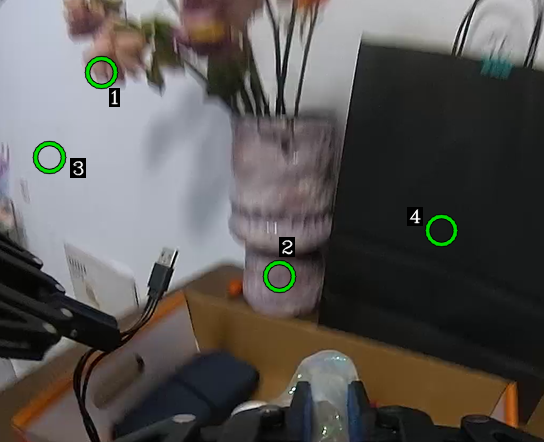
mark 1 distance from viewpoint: 368 mm
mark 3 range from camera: 1096 mm
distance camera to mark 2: 465 mm
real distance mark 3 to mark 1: 897 mm
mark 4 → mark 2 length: 208 mm
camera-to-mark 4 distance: 320 mm
